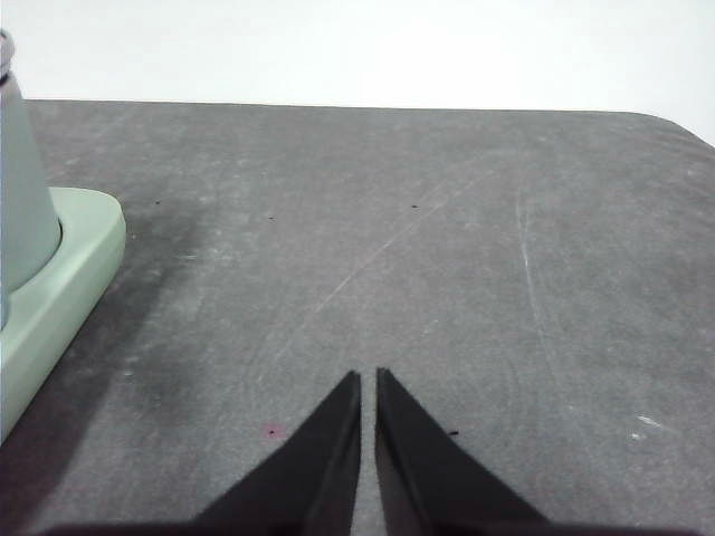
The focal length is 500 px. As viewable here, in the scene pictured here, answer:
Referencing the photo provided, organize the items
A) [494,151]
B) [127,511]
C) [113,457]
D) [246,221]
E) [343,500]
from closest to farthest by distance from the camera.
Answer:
[343,500]
[127,511]
[113,457]
[246,221]
[494,151]

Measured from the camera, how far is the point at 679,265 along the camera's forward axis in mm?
379

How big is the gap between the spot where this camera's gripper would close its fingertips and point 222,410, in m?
0.158

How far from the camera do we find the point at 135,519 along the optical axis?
8.22 inches

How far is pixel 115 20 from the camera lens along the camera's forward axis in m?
0.624

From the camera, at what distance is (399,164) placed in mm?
524

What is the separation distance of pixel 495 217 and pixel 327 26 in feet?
1.171

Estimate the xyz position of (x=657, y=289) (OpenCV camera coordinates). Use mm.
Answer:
(203, 16, 353)

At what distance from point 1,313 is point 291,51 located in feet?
1.708

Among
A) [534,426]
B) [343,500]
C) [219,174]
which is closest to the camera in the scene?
[343,500]

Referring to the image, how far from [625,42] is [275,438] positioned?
2.096 feet

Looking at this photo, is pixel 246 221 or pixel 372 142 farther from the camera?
pixel 372 142

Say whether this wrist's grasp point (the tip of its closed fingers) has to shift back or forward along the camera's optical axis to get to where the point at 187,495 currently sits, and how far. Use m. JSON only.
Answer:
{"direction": "forward", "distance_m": 0.095}

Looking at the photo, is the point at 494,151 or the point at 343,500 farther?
the point at 494,151

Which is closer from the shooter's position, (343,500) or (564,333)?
(343,500)

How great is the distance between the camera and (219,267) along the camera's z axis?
1.183ft

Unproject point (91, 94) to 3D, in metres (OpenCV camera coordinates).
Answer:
(-0.364, -0.228, 0.669)

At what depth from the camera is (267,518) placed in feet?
0.220

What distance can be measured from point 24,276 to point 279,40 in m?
0.487

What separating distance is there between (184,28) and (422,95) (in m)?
0.311

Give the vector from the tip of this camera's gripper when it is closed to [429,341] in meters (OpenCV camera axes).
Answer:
(0.037, 0.015, 0.180)

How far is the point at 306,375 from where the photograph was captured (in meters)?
0.277

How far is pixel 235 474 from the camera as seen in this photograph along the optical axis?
22.8 cm

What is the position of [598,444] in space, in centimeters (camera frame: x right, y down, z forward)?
(11.2, 8.7, 24.5)

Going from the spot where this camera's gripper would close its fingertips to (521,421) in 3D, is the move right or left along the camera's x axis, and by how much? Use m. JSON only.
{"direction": "right", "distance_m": 0.077}

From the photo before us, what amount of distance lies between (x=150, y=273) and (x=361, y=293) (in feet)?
0.485

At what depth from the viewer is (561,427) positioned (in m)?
0.254
